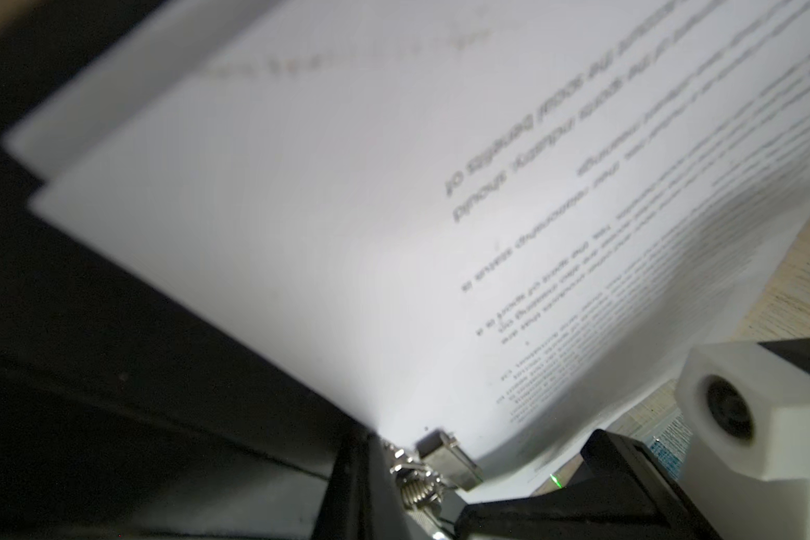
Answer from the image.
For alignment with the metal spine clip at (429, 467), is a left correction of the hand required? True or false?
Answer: false
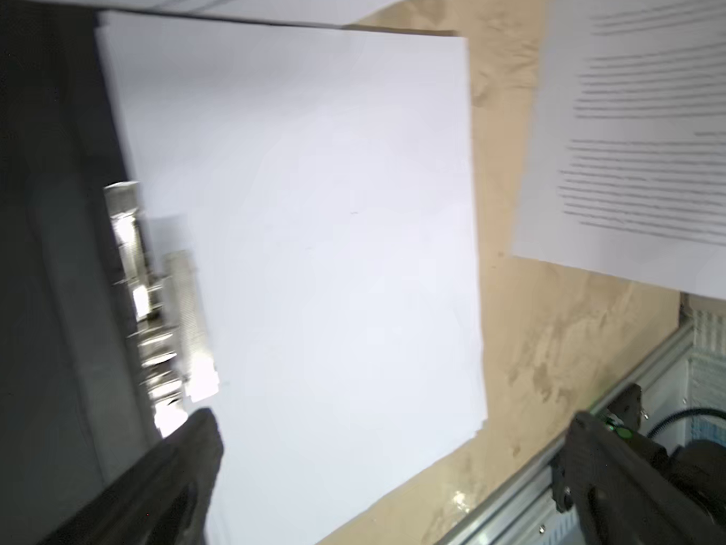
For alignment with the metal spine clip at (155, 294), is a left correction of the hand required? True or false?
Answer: true
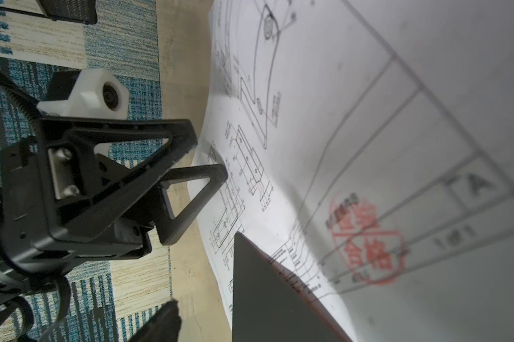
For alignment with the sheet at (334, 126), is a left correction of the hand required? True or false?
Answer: false
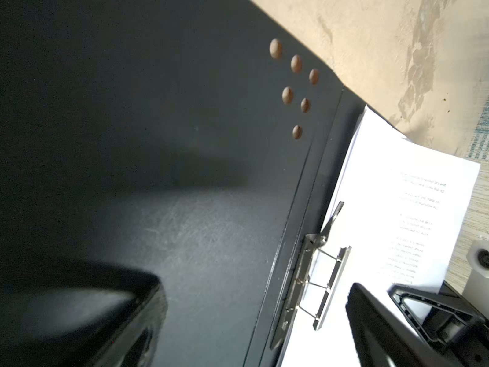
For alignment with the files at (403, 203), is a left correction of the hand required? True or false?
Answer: false
